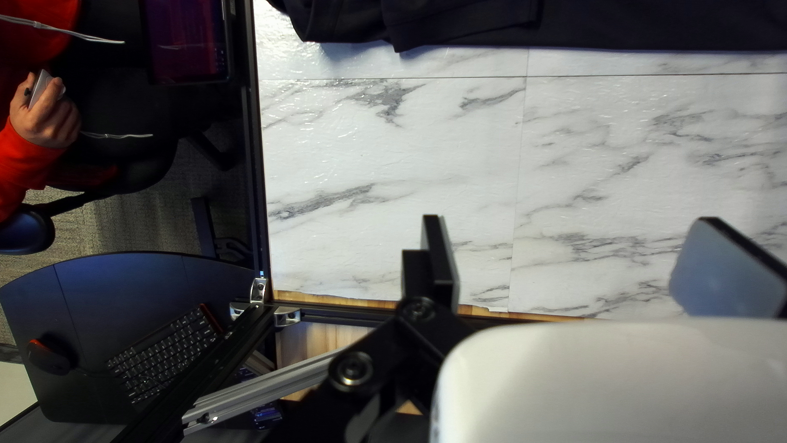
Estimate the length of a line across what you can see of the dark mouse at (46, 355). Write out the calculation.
Physical size ≈ 9.9 cm
Opposite edges: (27, 345), (70, 369)
Apparent size = sqrt((70 - 27)^2 + (369 - 345)^2) = 49 px
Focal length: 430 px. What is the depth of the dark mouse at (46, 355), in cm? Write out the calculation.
Depth = focal length * physical size / apparent size = 430 * 9.9 / 49 = 86.9 cm
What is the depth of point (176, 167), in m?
1.51
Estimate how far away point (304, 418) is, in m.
0.09
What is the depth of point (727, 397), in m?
0.07
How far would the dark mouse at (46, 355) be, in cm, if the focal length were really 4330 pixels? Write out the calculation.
Depth = focal length * physical size / apparent size = 4330 * 9.9 / 49 = 874.8 cm
